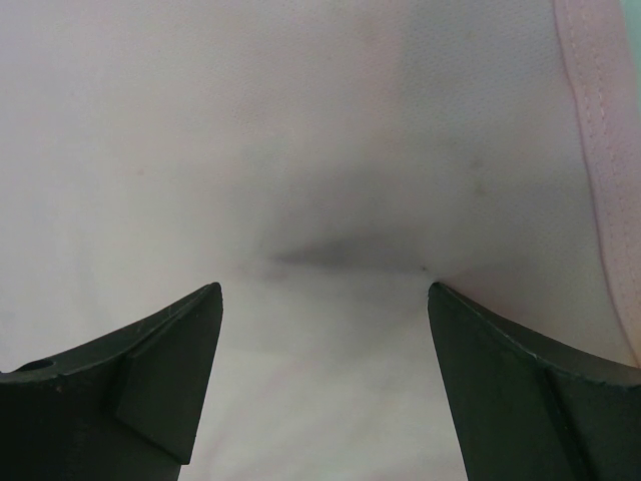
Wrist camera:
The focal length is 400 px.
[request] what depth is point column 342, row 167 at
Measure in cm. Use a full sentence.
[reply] Along the camera's viewing axis, point column 342, row 167 is 14.1 cm out.
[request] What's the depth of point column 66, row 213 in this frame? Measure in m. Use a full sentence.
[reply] The camera is separated from point column 66, row 213 by 0.188 m.
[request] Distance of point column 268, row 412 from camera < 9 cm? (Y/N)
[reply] N
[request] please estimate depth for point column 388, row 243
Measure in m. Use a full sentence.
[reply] The distance between the lens and point column 388, row 243 is 0.148 m.
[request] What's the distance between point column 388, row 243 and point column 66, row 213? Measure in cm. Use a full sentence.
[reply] A straight line from point column 388, row 243 to point column 66, row 213 would be 15.5 cm long.
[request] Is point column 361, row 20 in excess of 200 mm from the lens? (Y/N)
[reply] N
